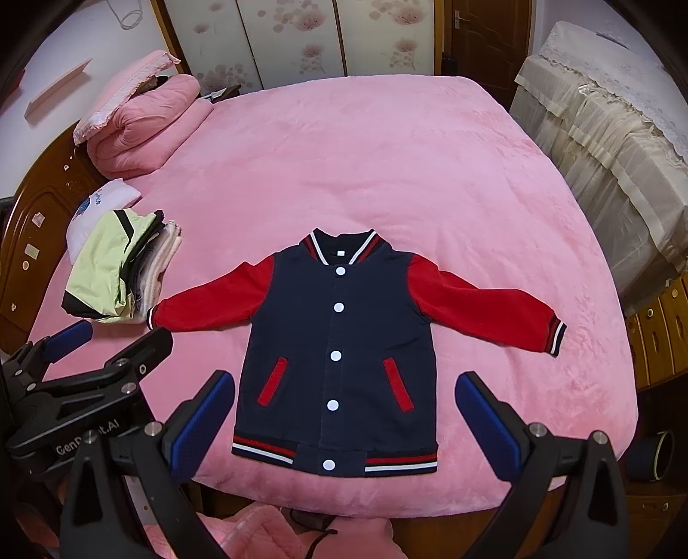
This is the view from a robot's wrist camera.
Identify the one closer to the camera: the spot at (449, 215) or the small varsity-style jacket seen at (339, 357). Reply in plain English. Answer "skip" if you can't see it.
Should be the small varsity-style jacket seen at (339, 357).
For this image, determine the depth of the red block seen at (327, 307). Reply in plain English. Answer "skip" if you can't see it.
skip
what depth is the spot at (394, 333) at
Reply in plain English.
The camera is 386 mm from the spot at (394, 333).
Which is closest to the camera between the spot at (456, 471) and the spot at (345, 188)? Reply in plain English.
The spot at (456, 471) sits closer.
